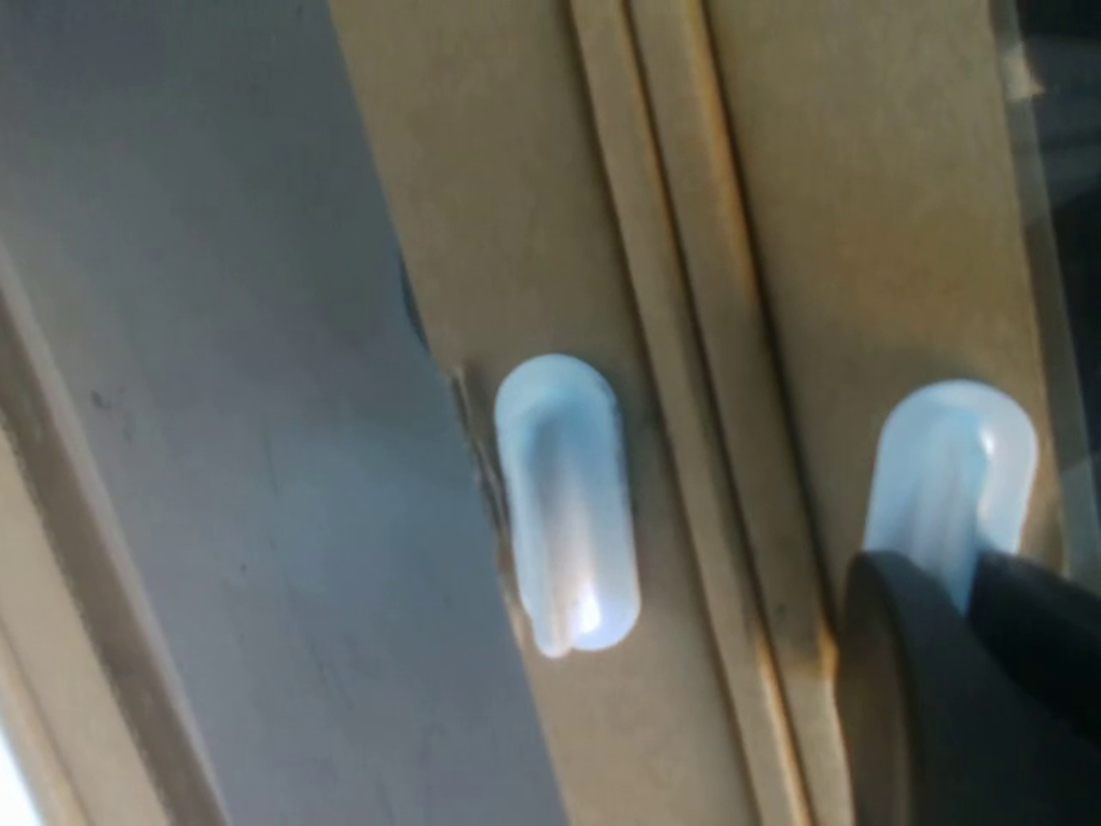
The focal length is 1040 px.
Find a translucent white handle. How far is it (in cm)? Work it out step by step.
Location: (556, 413)
Opposite edges: (509, 512), (628, 494)
Span in the image = √((628 − 509)² + (512 − 494)²) = 120 px
True span ≈ 1.5 cm
Distance from the camera = focal length × true span / span in the image = 1040 × 1.5 / 120 = 13.0 cm
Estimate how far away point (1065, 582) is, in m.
0.100
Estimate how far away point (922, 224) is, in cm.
10.5
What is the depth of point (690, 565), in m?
0.126
